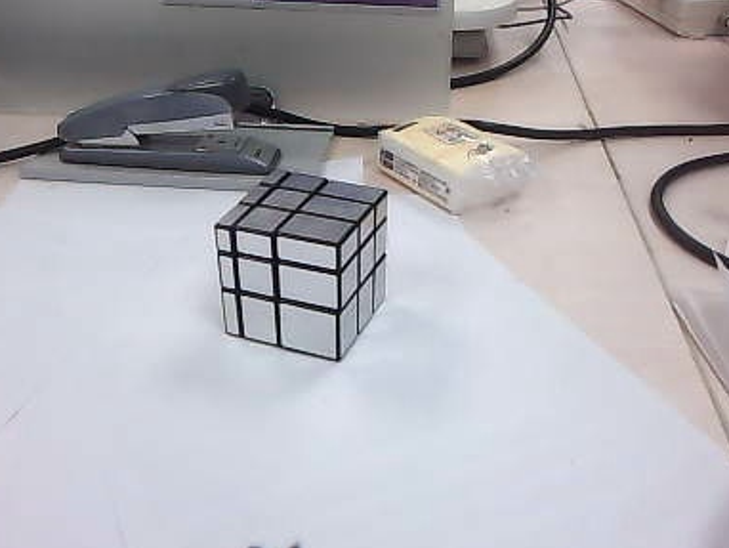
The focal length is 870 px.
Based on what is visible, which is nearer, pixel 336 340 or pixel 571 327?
pixel 336 340

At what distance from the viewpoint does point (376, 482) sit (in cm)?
31.8

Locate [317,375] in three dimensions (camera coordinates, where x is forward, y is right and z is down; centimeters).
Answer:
(36.9, -2.0, 4.3)

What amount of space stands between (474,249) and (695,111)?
266 mm

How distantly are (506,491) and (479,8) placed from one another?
44.7 centimetres

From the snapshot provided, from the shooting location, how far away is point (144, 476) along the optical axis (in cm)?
32.1

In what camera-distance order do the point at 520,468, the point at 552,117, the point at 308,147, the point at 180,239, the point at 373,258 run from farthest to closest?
the point at 552,117, the point at 308,147, the point at 180,239, the point at 373,258, the point at 520,468

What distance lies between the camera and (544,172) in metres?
0.54

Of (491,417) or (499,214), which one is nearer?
(491,417)

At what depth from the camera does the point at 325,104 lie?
595 millimetres

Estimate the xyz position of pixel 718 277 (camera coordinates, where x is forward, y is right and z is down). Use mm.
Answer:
(439, 177, 2)

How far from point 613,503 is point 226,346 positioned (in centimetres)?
17.3

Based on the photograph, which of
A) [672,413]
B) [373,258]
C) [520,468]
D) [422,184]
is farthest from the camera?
[422,184]

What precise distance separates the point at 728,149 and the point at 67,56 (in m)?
0.45

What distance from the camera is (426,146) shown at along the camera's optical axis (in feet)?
1.65

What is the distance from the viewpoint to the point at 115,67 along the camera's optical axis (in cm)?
59.6

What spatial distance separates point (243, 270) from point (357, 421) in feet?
0.26

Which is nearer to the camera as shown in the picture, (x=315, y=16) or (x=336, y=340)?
(x=336, y=340)

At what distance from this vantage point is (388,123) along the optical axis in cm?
60.0

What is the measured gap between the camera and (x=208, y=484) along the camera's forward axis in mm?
317

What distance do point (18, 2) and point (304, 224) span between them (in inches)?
13.51

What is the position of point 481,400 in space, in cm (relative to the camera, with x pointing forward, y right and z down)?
(35.6, 4.8, 5.1)

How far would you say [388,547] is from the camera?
294mm
